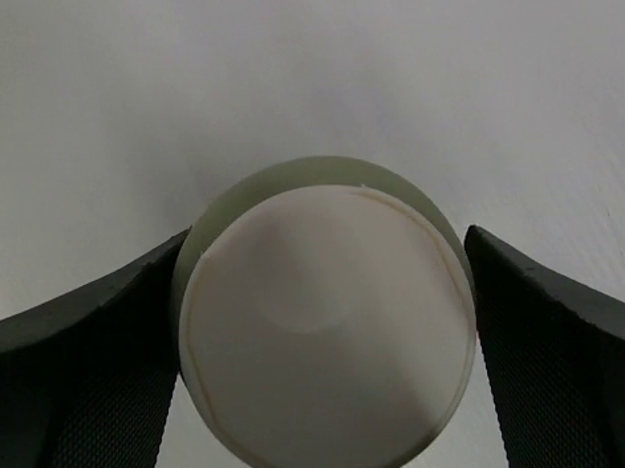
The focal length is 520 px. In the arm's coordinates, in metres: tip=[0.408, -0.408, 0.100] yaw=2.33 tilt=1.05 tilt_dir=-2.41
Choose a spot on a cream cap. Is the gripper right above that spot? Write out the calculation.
Cream cap: pixel (327, 320)
Going straight down, the gripper lands at: (331, 239)
Gap right in the image ≈ -0.003 m
Gap up in the image ≈ -0.018 m
Image right, in the arm's axes = (cos(yaw), sin(yaw)) = (cos(2.33), sin(2.33)) = (-0.688, 0.725)
Image up, in the arm's axes = (-sin(yaw), cos(yaw)) = (-0.725, -0.688)
Move = gap right × image right + gap up × image up = -0.003 × (-0.688, 0.725) + (-0.018) × (-0.725, -0.688) = (0.015, 0.010) m
Target = tip + move = (0.408, -0.408) + (0.015, 0.010) = (0.423, -0.398) m
Distance to move = √(0.015² + 0.010²) = 0.018 m
Lined up (within 0.02 m)? 0.018 < 0.02, so yes
